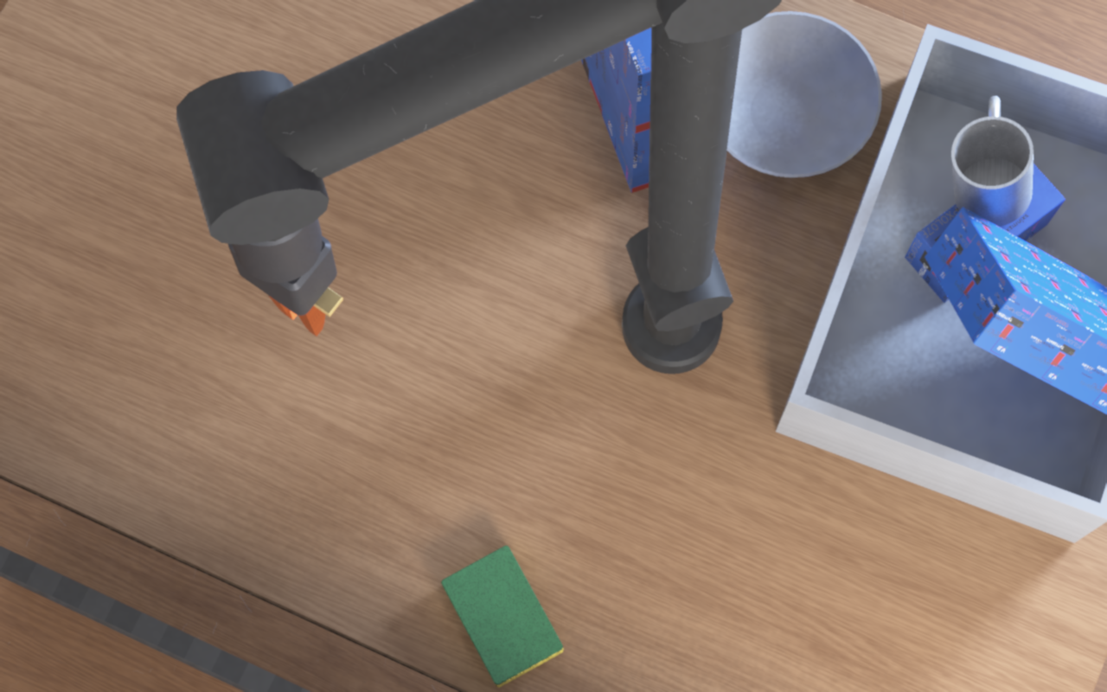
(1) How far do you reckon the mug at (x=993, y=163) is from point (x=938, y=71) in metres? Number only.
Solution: 0.12
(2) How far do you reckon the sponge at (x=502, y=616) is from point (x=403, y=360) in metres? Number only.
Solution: 0.28
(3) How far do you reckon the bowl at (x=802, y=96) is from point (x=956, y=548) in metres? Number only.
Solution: 0.48
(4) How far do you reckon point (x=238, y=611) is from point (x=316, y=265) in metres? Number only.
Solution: 1.44
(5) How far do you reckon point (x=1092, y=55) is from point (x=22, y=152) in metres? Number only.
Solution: 1.68
